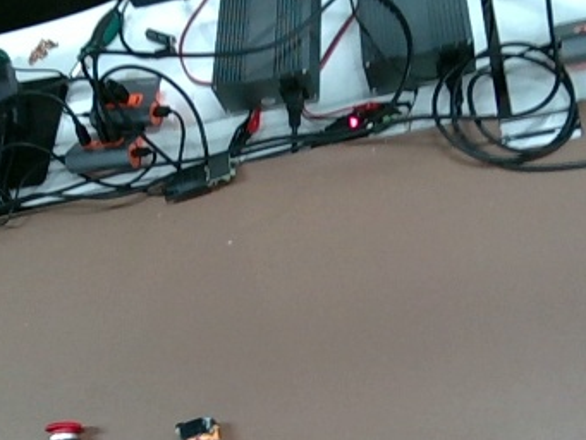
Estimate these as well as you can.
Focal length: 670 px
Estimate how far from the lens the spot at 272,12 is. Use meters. Approximately 0.830m
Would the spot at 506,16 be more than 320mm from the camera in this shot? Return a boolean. True
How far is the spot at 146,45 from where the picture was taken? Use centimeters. Approximately 95.3cm
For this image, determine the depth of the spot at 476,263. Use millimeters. Approximately 662mm
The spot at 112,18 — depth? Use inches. Approximately 38.4in
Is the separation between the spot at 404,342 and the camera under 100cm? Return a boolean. True
